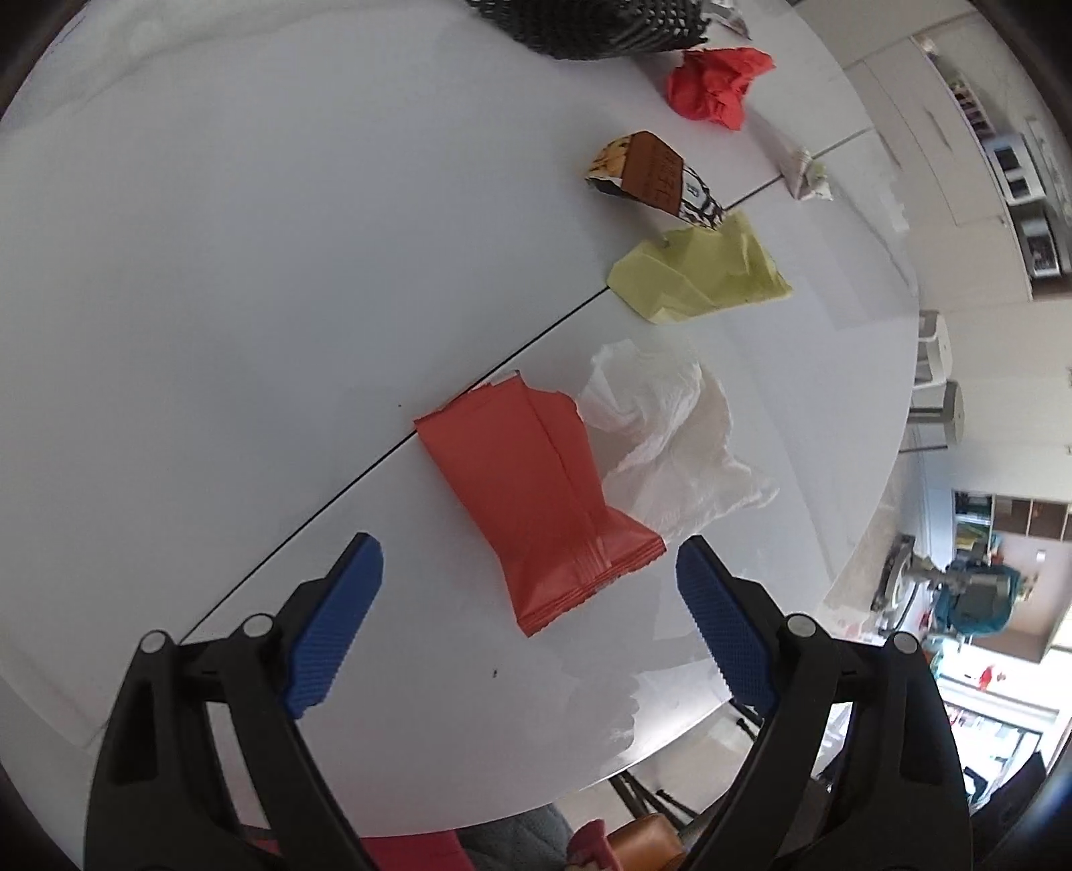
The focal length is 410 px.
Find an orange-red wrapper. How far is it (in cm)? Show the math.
Position in the image: (537, 496)
Edges: (479, 388), (596, 593)
Size in the image = √((596 - 479)² + (593 - 388)²) = 236 px
True size ≈ 7.9 cm
Depth = focal length · true size / size in the image = 410 · 7.9 / 236 = 13.7 cm
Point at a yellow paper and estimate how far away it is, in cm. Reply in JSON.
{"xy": [704, 275], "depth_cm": 13.0}
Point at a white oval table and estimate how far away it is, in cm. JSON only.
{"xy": [202, 302], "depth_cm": 10.9}
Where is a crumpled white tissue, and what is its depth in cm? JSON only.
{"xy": [664, 443], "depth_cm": 13.6}
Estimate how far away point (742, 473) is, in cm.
13.9
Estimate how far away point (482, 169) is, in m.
0.138
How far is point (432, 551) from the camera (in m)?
0.137
